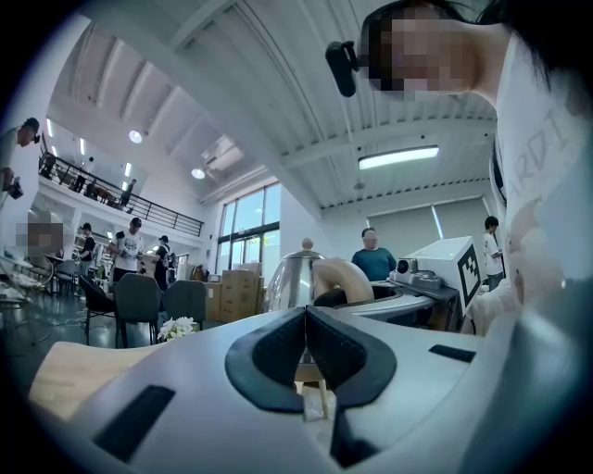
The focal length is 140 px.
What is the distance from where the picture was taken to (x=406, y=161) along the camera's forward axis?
7.157ft

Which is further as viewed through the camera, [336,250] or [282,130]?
[336,250]

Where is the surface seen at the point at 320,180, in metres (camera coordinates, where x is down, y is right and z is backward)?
(-1.196, 0.421, -2.756)

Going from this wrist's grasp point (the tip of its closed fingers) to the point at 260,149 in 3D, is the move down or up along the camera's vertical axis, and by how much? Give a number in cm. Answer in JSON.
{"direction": "up", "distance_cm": 122.7}

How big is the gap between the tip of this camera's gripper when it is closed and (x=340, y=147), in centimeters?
222.0

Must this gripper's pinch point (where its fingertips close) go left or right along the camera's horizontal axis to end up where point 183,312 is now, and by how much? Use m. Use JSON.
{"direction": "left", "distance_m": 1.079}

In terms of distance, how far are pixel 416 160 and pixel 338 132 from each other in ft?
5.987

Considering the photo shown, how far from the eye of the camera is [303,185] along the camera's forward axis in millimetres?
2777

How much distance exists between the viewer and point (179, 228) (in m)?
4.637

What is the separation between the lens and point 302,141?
1876 mm

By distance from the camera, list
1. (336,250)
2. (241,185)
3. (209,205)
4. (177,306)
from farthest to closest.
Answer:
(209,205), (241,185), (336,250), (177,306)

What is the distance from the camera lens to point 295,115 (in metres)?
1.480

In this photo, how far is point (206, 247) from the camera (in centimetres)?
489.6

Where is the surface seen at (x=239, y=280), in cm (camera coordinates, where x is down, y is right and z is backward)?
(83.1, -115.1, -248.8)

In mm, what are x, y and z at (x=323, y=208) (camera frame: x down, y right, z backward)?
(-838, 696, -3962)

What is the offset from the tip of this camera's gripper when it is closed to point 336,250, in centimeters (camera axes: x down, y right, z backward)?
(28.2, 95.8, -345.9)

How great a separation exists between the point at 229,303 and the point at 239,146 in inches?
181.87

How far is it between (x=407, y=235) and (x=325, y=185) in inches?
97.06

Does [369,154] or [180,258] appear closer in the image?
[369,154]

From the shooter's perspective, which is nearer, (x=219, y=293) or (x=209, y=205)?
(x=219, y=293)

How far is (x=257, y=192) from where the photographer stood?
5.241 meters

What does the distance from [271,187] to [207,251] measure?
11.551ft

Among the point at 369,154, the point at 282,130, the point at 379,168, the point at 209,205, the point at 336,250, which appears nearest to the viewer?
the point at 282,130

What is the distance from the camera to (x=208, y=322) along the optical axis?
2146 mm

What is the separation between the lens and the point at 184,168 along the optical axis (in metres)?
4.807

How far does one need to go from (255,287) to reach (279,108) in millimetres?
3239

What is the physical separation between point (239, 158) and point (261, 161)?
3.522 metres
